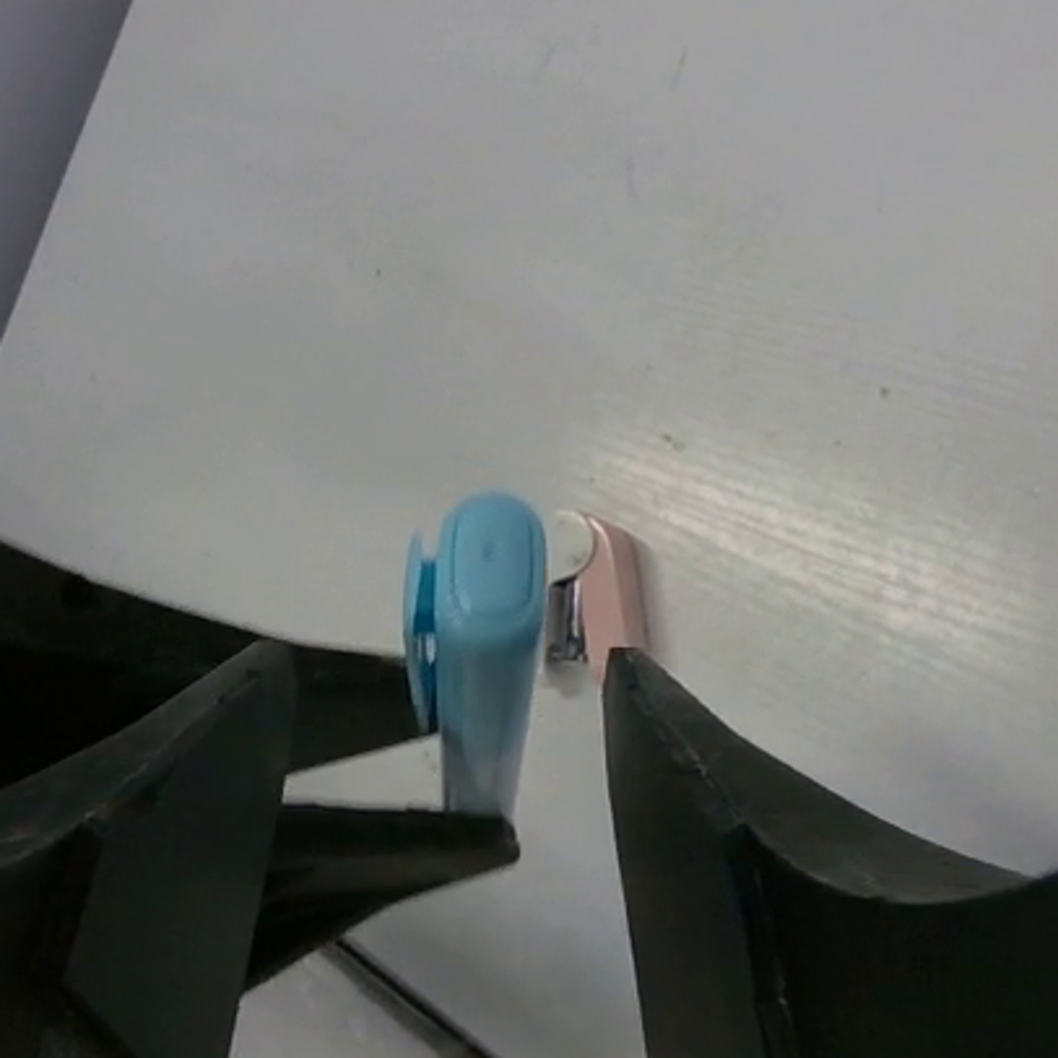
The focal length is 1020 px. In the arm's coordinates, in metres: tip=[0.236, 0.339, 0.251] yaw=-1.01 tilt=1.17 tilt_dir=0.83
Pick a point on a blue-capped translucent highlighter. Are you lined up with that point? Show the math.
Blue-capped translucent highlighter: at (474, 599)
Where the gripper would land, going straight down: (443, 672)
Gap right in the image ≈ 0.017 m
Gap up in the image ≈ 0.007 m
Image right, in the arm's axes = (cos(yaw), sin(yaw)) = (cos(-1.01), sin(-1.01)) = (0.532, -0.847)
Image up, in the arm's axes = (-sin(yaw), cos(yaw)) = (0.847, 0.532)
Move = gap right × image right + gap up × image up = 0.017 × (0.532, -0.847) + 0.007 × (0.847, 0.532) = (0.015, -0.011) m
Goal = tip + move = (0.236, 0.339) + (0.015, -0.011) = (0.251, 0.328) m
Length of the move = √(0.015² + (-0.011)²) = 0.019 m
Lined up (within 0.02 m)? 0.019 < 0.02, so yes
